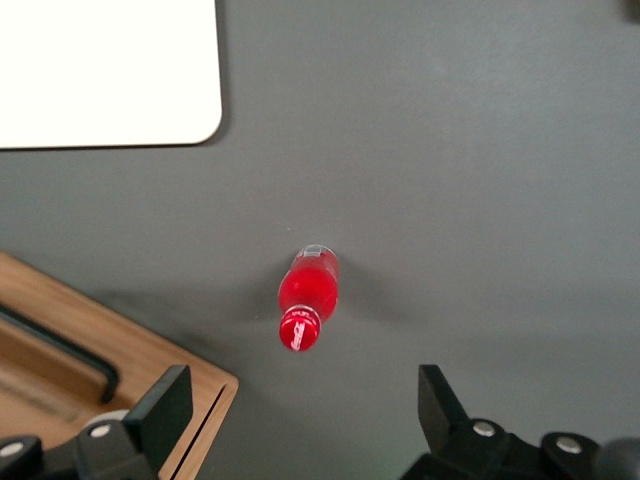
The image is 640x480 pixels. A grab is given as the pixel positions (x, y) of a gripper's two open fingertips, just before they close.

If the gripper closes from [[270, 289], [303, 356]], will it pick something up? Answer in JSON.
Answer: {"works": true}

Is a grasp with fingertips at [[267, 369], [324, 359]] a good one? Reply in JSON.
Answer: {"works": false, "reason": "misses"}

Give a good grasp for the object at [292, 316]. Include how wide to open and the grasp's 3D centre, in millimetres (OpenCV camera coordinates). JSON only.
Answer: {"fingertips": [[252, 314], [346, 300]], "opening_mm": 74, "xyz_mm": [-20, 52, 298]}

